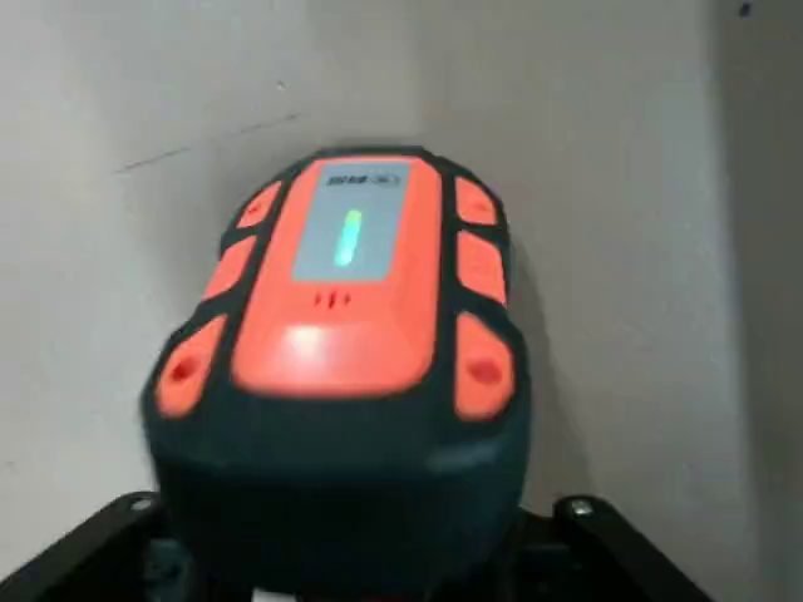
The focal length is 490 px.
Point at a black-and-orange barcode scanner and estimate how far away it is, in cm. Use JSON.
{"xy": [335, 404], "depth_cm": 7.2}
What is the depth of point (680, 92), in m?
0.148
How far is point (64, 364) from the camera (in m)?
0.175
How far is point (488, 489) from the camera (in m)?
0.071
